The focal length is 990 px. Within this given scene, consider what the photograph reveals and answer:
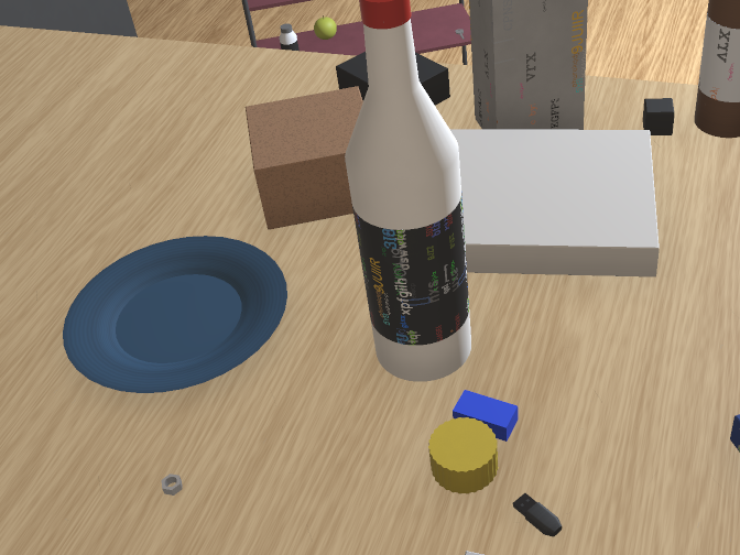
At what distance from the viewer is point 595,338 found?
76.5cm

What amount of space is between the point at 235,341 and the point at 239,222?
0.549 feet

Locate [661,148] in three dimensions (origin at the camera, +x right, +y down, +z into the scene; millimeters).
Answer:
(279, -124, 939)

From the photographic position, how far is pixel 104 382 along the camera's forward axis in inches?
30.41

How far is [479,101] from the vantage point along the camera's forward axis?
3.210ft

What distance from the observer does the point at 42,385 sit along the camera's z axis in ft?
2.62

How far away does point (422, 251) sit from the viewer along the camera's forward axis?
0.67 meters

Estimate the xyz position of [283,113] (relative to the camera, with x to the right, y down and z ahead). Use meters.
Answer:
(-0.081, -0.153, 0.932)

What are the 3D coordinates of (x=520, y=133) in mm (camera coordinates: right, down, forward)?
(142, -135, 927)

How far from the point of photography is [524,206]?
0.85 m

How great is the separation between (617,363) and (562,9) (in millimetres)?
335

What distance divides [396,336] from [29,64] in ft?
2.33

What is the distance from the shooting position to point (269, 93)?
1095mm

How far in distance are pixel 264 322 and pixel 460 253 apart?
0.19 metres

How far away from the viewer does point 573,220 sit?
0.82 metres

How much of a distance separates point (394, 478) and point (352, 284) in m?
0.21

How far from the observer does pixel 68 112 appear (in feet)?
3.64
